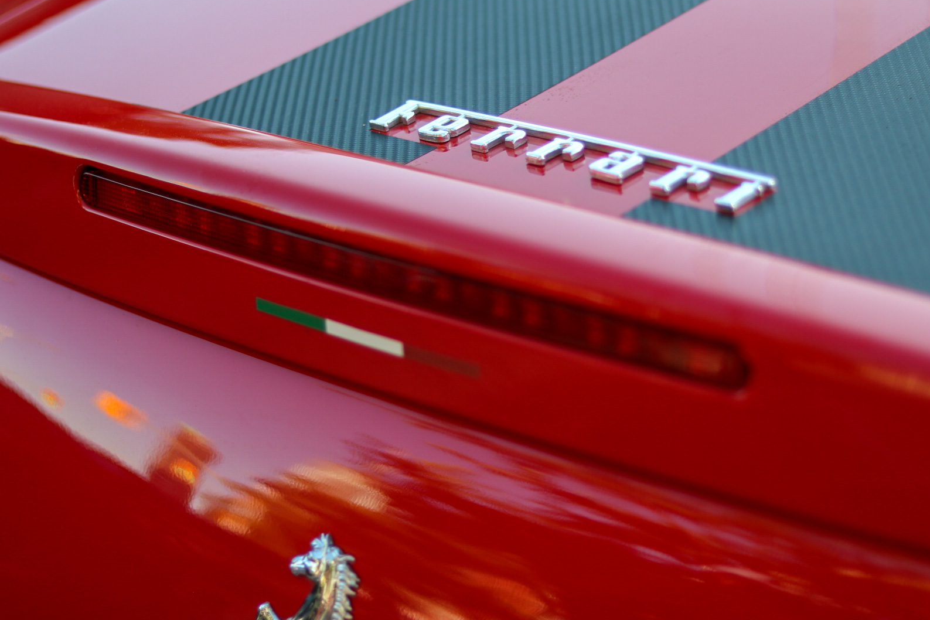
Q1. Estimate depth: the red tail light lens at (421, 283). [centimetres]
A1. about 64.9 centimetres

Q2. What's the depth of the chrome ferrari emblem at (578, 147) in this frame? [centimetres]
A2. about 69.9 centimetres

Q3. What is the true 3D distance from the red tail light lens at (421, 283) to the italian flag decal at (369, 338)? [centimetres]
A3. about 3.7 centimetres

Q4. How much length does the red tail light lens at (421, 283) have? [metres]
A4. about 0.282 metres

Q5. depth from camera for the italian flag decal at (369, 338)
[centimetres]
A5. about 66.7 centimetres

